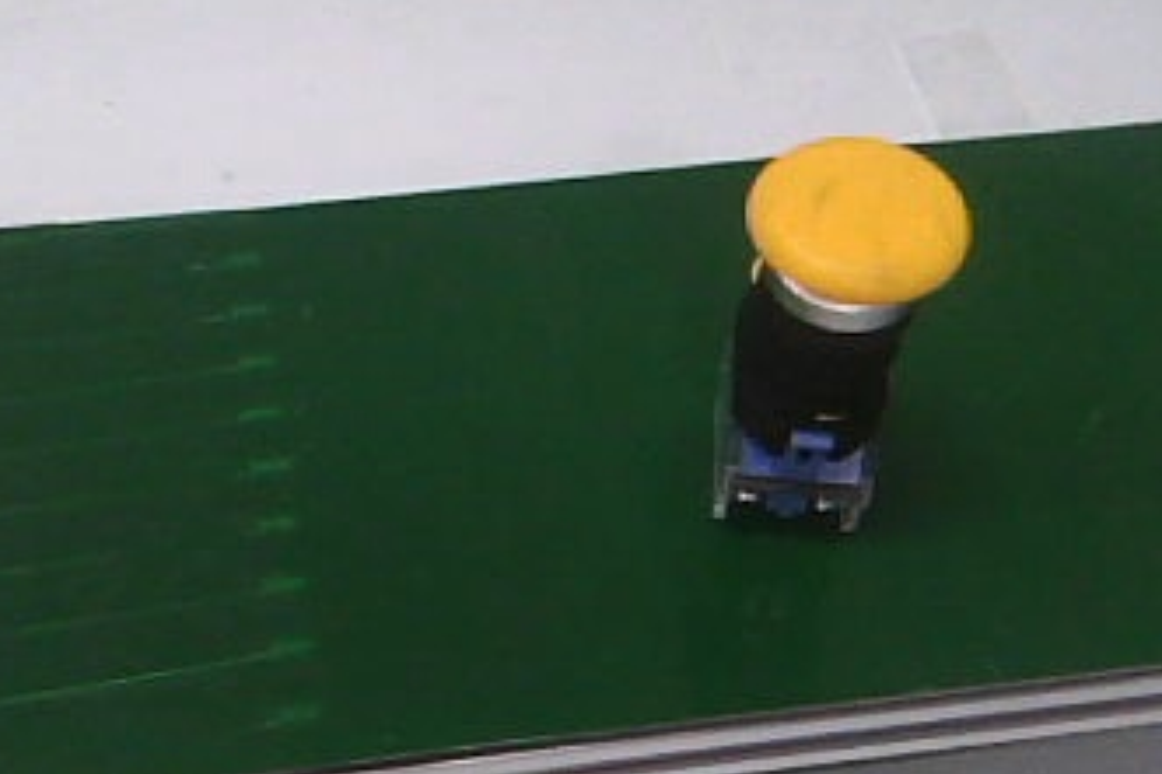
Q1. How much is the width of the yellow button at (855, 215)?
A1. 3.8 centimetres

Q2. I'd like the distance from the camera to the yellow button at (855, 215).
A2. 30.0 centimetres

